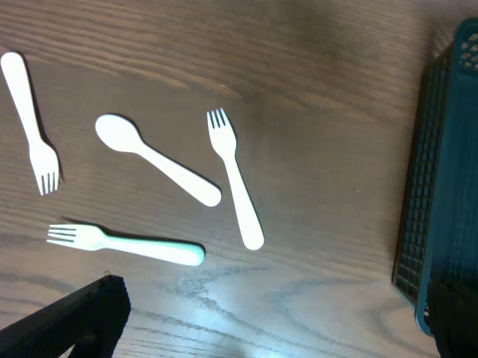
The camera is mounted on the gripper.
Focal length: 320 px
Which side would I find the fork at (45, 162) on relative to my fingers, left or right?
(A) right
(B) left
B
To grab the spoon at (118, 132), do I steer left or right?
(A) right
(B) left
B
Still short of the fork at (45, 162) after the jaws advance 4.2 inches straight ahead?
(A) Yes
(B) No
A
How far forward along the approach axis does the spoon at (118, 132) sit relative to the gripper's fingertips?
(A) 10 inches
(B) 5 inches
A
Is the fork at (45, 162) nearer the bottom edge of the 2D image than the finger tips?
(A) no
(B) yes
A
